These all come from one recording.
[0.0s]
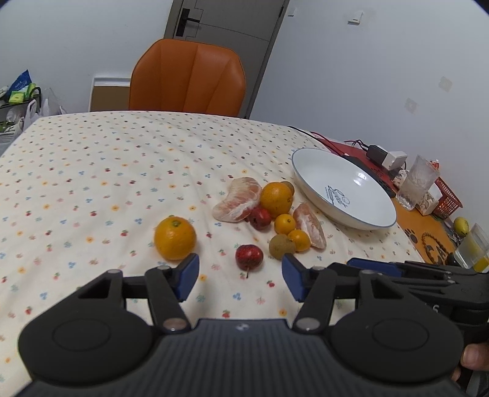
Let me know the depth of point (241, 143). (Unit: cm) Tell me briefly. Maybe 43.3 centimeters.
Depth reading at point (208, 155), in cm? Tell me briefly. It's about 36.0 centimeters away.
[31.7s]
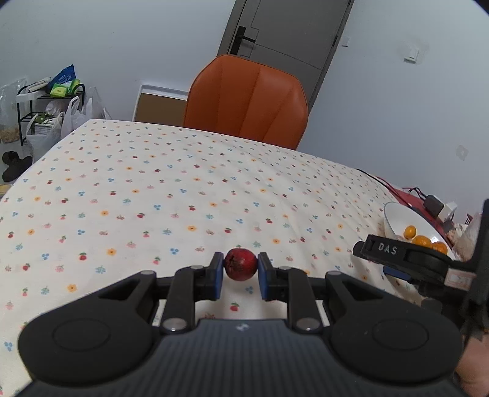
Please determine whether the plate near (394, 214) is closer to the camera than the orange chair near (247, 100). Yes
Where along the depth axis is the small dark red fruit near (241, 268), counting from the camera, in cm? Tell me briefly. The depth is 14.3 centimeters.
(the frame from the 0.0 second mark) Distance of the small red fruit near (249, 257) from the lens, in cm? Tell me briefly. 20.5 centimeters or so.
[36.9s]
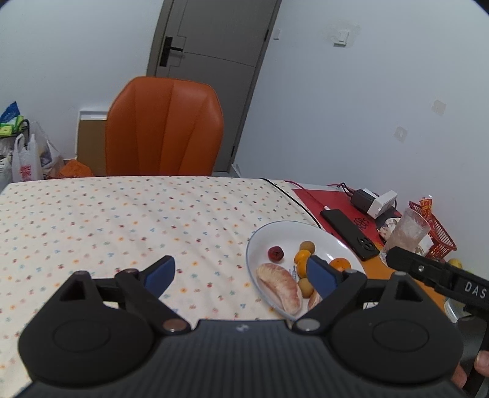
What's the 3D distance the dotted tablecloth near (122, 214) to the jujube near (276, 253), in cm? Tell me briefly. 26.7 centimeters
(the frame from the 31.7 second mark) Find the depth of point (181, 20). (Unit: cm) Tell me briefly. Around 120.3 centimeters.
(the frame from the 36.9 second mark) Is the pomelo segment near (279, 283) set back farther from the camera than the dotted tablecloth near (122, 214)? No
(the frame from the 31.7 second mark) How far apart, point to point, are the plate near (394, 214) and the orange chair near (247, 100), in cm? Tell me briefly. Approximately 74.1 centimeters.
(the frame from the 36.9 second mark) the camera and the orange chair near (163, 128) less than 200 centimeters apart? Yes
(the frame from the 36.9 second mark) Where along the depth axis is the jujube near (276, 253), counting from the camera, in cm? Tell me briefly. Estimated at 34.9 centimeters.
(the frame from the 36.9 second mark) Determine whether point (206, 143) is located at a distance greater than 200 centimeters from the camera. No
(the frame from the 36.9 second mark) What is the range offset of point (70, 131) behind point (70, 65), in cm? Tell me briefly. My estimate is 28.8 centimeters.
